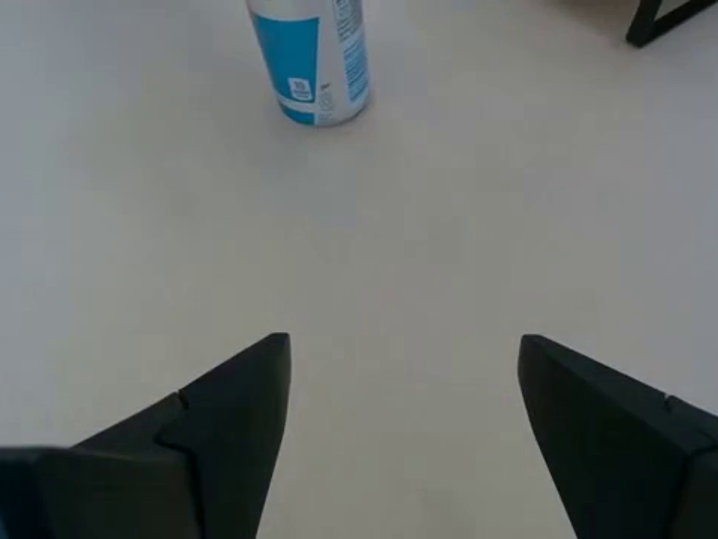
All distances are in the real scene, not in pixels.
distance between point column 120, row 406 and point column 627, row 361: 8.2in.
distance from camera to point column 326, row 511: 6.8in.
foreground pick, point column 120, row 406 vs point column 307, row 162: Point column 120, row 406.
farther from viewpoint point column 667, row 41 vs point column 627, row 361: Point column 667, row 41.
